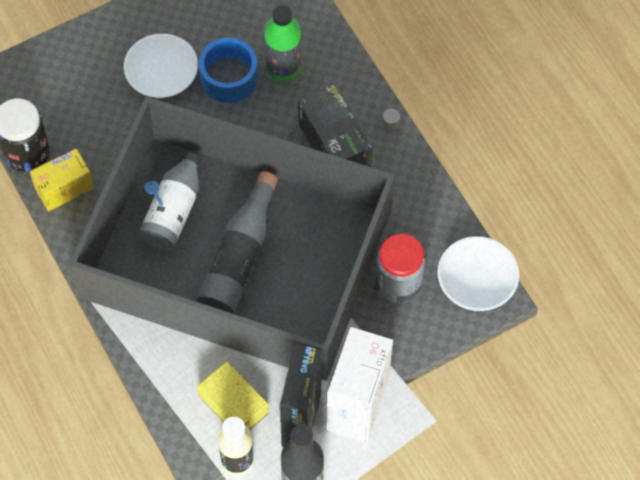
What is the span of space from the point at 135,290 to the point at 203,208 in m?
0.23

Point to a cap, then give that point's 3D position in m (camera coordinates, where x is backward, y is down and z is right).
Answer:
(391, 118), at (-2.854, -0.192, 0.113)

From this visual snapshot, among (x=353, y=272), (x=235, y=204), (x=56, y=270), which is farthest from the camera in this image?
(x=56, y=270)

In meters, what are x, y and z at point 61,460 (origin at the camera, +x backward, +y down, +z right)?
(-3.276, 0.400, -0.469)

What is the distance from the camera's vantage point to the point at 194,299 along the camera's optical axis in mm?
2737

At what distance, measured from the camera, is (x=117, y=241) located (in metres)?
2.78

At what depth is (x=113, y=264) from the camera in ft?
9.06

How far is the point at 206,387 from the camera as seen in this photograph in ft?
8.65

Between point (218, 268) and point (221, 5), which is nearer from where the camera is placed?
point (218, 268)

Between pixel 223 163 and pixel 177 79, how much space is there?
170 millimetres

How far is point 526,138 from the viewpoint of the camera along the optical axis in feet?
11.69

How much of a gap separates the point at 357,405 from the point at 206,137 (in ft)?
1.72

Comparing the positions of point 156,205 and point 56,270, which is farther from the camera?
point 56,270

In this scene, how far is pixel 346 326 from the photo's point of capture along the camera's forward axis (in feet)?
8.89

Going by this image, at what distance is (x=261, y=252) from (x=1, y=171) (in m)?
0.94

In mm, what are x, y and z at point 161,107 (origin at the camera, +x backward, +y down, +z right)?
(-2750, -202, -241)

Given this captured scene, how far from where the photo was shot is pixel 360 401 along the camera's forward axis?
2.50 metres

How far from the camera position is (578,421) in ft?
10.87
